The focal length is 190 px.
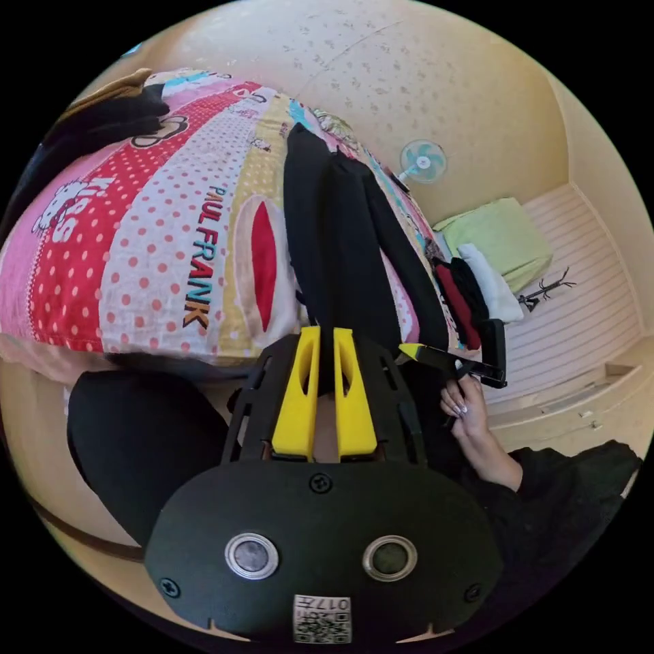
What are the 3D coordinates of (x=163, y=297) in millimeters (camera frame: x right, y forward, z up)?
(-143, 127, 32)

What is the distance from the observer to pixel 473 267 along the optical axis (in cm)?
62.8

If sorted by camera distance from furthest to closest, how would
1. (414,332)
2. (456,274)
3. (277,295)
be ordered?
1. (456,274)
2. (414,332)
3. (277,295)

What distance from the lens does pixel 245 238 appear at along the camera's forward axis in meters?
0.191

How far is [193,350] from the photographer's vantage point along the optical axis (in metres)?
0.151

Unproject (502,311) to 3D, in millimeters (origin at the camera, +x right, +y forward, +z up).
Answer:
(661, 559, 88)

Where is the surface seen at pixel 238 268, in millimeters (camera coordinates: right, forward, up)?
(-95, 178, 68)

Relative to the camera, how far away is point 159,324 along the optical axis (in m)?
0.125

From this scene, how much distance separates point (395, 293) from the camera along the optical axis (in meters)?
0.361

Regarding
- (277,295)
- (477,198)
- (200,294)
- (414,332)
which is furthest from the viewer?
(477,198)

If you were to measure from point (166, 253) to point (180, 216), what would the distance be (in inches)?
1.94

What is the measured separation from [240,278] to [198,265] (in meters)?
0.044

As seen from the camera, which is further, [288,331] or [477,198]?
[477,198]

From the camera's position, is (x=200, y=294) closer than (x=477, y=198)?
Yes

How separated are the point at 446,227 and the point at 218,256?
2.416 meters

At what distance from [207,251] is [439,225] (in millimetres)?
2434

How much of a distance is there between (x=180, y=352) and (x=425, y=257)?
857 millimetres

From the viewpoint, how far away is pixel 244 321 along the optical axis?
0.180m

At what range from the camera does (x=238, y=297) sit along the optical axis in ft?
0.577

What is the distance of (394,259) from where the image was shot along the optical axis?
0.401 meters

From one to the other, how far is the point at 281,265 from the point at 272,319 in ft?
0.219

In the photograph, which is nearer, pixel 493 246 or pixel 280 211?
pixel 280 211

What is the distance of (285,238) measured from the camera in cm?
23.3
